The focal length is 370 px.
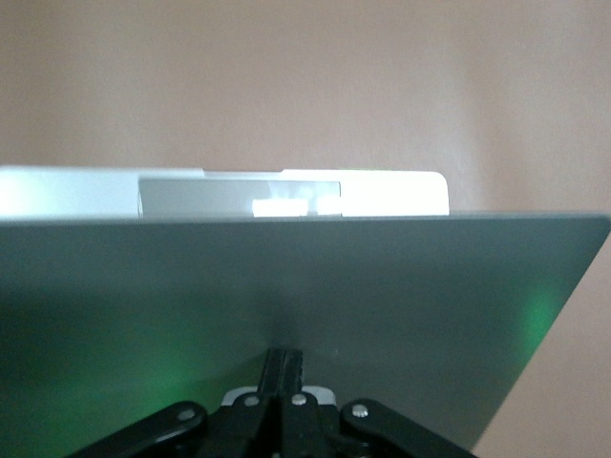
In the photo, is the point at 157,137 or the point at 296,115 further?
the point at 296,115

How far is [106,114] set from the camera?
24.5cm

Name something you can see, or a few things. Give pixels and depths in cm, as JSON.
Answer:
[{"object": "lid", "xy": [286, 287], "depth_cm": 14.4}]

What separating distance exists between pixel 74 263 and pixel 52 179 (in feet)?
0.46

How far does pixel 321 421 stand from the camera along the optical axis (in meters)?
0.11

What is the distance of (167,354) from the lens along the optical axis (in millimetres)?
153

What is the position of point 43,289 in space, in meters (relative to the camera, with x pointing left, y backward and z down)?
(0.095, -0.131, 0.020)

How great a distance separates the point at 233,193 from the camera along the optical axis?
25.4 cm

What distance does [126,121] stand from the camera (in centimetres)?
24.8

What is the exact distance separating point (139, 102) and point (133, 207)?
7.3cm

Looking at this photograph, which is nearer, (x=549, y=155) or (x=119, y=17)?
(x=119, y=17)

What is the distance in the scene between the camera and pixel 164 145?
9.88 inches

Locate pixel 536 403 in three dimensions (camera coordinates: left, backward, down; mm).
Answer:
(-180, -289, 134)

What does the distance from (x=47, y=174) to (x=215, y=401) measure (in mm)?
179

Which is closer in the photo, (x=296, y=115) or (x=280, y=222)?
(x=280, y=222)

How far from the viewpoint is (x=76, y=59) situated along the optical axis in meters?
0.24

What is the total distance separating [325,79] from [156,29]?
0.408ft

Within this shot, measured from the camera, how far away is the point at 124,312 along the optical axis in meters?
0.14
